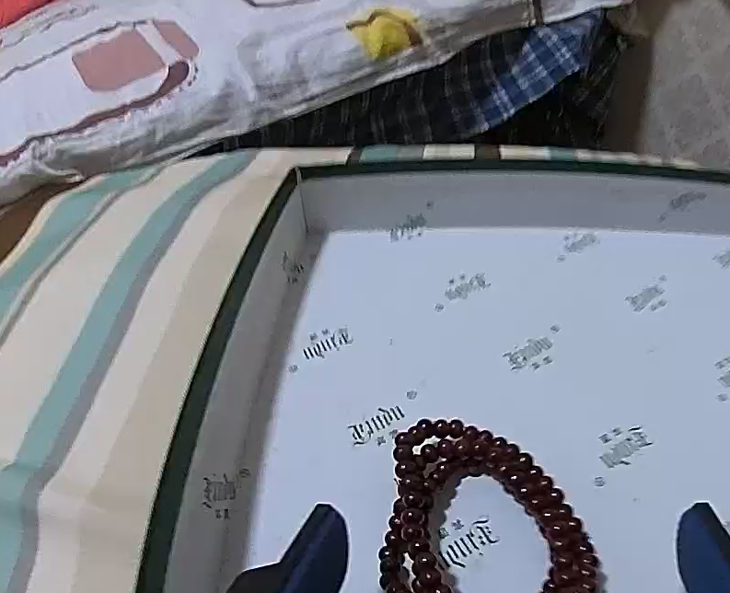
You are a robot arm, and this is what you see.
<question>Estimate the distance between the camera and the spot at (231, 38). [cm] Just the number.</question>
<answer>55.9</answer>
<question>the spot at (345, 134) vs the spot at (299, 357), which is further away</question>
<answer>spot at (345, 134)</answer>
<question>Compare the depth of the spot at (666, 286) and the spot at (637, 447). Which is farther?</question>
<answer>spot at (666, 286)</answer>
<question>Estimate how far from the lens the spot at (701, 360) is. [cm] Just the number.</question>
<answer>17.7</answer>
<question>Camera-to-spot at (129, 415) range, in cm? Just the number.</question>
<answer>19.2</answer>
